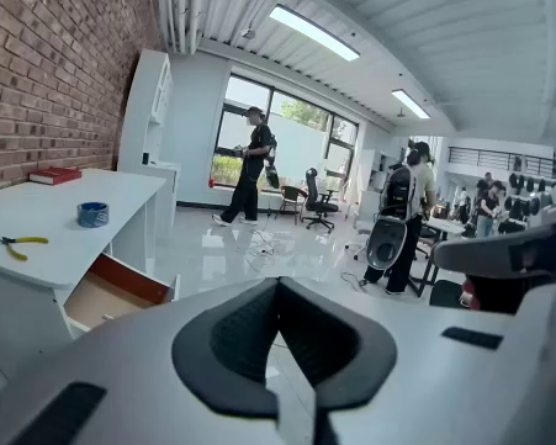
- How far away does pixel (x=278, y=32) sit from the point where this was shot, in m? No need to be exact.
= 1.77
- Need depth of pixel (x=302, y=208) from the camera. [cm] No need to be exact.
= 355
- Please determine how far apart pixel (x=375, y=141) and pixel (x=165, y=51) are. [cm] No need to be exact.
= 497
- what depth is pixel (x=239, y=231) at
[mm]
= 2510
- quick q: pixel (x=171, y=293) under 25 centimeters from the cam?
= Nope.
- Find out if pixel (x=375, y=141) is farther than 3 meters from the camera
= Yep.
